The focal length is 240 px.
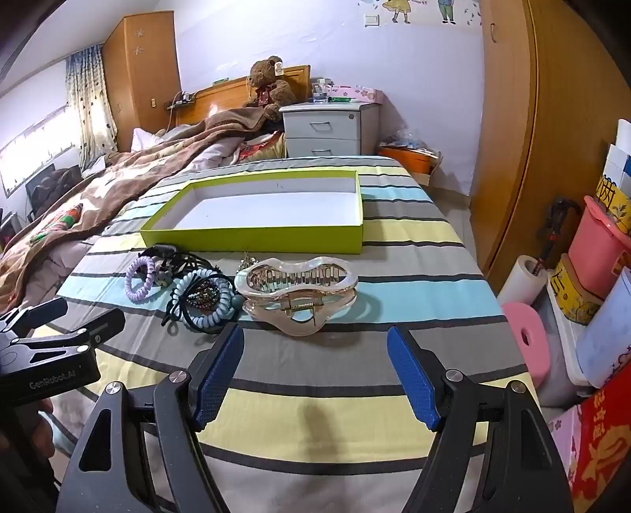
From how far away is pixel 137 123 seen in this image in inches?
57.92

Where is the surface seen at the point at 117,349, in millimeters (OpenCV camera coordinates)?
(-182, 78, 160)

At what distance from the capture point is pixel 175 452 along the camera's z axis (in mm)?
40

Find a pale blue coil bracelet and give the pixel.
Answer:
(213, 306)

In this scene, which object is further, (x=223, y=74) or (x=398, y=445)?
(x=223, y=74)

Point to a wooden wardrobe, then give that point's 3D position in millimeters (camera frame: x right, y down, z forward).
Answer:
(508, 158), at (629, -344, 535)

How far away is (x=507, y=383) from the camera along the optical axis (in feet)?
0.386

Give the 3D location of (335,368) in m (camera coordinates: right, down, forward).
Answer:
(0.015, 0.069, 0.152)

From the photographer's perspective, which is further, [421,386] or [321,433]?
[321,433]

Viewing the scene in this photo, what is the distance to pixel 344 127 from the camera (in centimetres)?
96.0

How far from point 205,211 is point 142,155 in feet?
4.850

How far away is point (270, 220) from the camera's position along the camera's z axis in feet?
0.980

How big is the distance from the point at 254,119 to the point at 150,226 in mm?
1128

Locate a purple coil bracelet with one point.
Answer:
(139, 281)

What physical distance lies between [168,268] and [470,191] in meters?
1.569

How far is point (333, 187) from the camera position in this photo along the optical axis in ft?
1.130

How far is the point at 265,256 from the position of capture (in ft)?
0.811

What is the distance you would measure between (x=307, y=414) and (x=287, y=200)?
0.281 meters

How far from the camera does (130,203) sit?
577 millimetres

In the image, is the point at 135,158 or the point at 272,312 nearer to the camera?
the point at 272,312

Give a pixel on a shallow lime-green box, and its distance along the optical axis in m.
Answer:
[252,238], 0.242 m
